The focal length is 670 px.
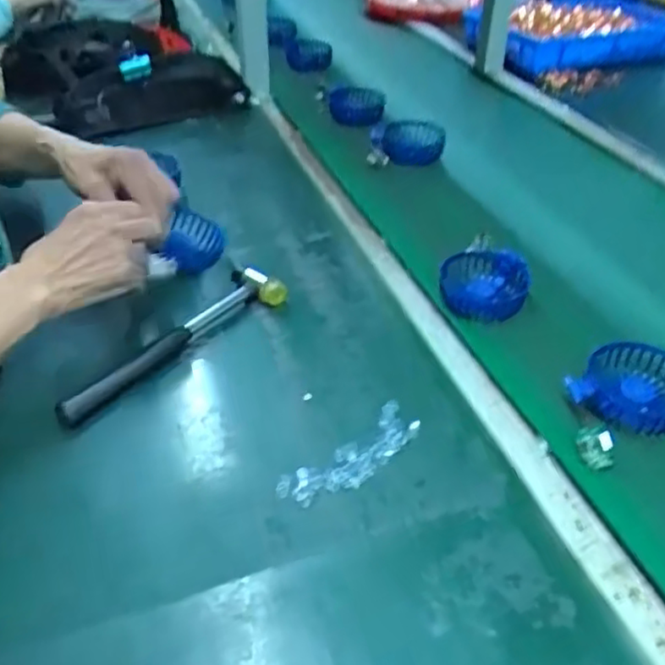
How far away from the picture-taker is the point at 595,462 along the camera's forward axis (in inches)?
20.44

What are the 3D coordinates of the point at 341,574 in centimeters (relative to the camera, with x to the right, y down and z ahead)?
(0.6, 16.1, 44.4)

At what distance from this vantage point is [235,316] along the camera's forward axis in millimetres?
647

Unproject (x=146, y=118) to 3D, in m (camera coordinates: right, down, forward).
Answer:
(-0.278, -0.320, 0.997)

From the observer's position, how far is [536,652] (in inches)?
16.01

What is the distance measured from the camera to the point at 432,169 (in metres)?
0.919

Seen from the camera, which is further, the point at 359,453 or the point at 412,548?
the point at 359,453

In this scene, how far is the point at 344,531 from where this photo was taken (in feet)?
1.538

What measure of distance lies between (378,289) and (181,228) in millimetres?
231

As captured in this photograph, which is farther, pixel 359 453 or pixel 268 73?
pixel 268 73

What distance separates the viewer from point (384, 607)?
426 mm

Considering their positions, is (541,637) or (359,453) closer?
(541,637)

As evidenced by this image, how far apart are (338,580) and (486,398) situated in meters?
0.213

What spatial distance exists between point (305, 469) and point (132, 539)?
0.433 ft

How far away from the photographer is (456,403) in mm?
563

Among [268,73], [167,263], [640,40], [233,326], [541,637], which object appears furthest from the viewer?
[640,40]

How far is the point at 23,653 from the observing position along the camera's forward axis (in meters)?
0.403

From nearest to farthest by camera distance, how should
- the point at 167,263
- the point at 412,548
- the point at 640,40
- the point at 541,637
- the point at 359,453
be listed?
the point at 541,637 < the point at 412,548 < the point at 359,453 < the point at 167,263 < the point at 640,40

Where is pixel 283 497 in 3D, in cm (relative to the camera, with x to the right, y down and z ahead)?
(-3.5, 12.1, 48.7)

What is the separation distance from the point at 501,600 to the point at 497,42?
0.965 meters

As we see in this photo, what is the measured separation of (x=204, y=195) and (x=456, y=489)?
1.880ft

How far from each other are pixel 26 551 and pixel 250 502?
156 mm

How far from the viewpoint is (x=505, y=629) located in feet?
1.370
